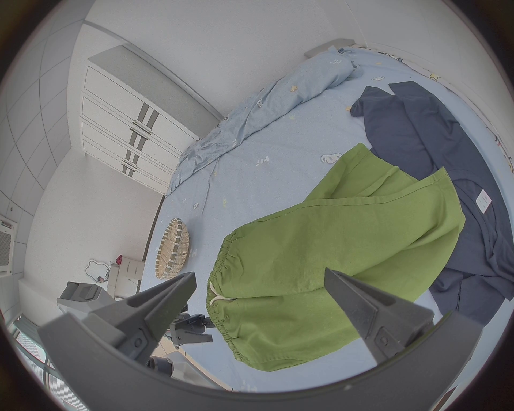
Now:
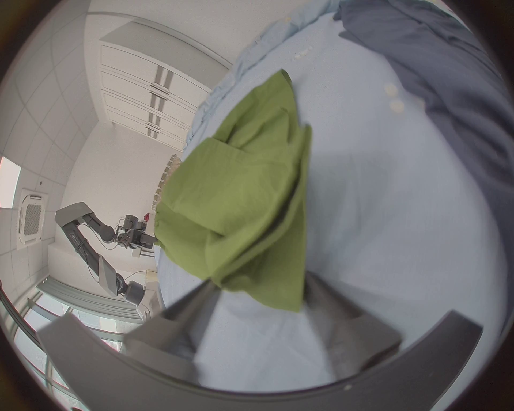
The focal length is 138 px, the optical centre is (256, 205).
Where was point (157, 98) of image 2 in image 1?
[138, 136]
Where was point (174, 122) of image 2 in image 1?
[153, 163]
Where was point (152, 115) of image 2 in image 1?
[130, 153]
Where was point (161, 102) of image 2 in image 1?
[141, 141]
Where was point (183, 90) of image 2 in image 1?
[167, 132]
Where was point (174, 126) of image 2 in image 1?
[153, 166]
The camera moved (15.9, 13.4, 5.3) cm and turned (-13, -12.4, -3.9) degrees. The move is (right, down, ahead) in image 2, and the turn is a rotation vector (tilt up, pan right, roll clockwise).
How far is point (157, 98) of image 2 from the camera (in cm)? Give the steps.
Match in image 1: (138, 136)
Lens distortion: too large to triangulate
Estimated depth ≈ 112.9 cm
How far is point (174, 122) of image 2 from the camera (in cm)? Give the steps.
Match in image 1: (153, 163)
Lens distortion: too large to triangulate
Estimated depth ≈ 154.0 cm
